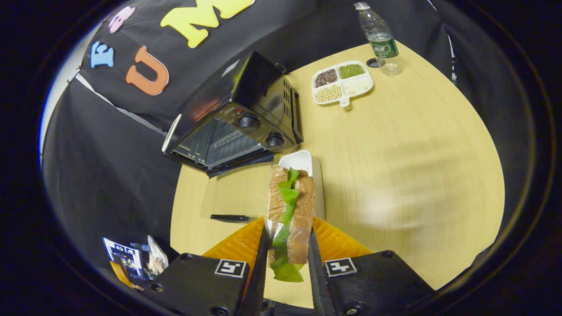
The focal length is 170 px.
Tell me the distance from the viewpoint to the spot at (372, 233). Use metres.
roughly 0.193 m
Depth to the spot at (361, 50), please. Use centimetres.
roughly 35.9 cm
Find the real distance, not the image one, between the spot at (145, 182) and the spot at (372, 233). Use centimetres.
roughly 129.8 cm
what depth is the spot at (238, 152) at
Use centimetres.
roughly 43.6 cm
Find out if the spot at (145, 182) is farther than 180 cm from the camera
no
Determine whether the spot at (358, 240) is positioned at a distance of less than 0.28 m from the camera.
yes
